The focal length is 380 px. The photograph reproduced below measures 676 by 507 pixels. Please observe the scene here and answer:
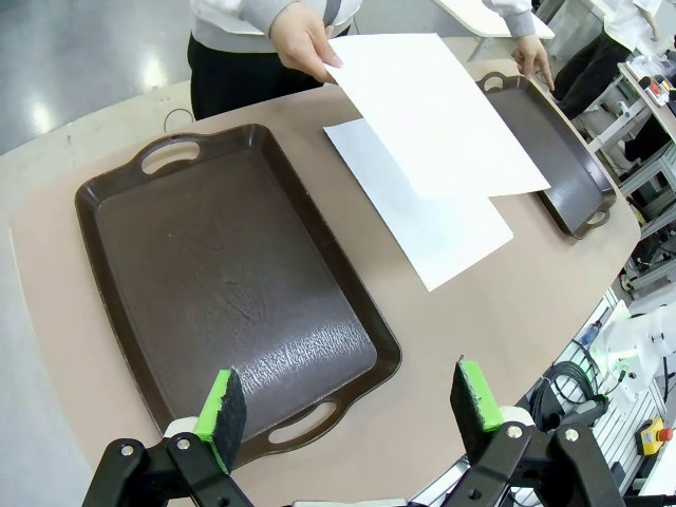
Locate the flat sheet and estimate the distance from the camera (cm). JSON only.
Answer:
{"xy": [449, 233], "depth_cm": 57.0}

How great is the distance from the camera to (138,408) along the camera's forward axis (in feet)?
1.208

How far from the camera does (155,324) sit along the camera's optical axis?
0.402m

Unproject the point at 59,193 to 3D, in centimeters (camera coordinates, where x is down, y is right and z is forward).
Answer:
(-9.1, -38.6, 42.6)

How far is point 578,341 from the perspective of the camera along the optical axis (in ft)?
2.473

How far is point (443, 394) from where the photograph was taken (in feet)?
1.535

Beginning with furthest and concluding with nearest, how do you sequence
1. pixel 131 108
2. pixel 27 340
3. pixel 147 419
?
pixel 131 108 > pixel 27 340 > pixel 147 419

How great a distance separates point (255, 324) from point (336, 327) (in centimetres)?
9.9

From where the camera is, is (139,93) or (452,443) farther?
(139,93)

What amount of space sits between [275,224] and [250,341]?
0.155 m

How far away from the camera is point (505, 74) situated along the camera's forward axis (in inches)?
32.59

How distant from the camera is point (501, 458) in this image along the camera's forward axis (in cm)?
8.2

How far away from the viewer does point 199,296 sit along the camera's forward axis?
0.429 meters

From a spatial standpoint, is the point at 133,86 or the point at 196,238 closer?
the point at 196,238

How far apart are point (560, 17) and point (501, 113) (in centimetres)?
286.9

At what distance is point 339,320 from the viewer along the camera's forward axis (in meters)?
0.465

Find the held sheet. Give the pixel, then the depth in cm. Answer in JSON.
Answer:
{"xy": [433, 106], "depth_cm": 43.4}

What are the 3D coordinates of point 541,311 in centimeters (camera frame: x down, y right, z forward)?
(8.6, 33.7, 56.7)

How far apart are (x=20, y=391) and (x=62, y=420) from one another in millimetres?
206
